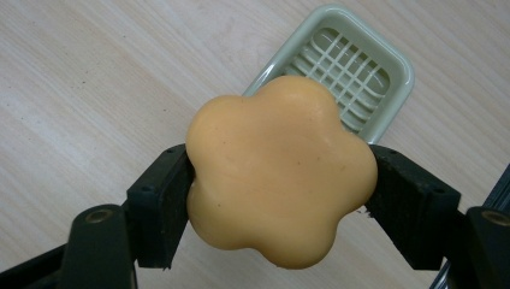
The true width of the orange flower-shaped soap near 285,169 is 0.055 meters.
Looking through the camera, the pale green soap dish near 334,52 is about 0.187 meters away.
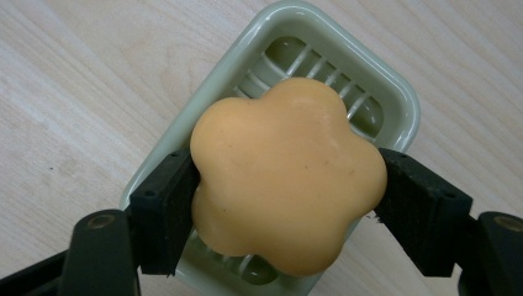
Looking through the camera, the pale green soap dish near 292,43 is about 0.124 meters away.
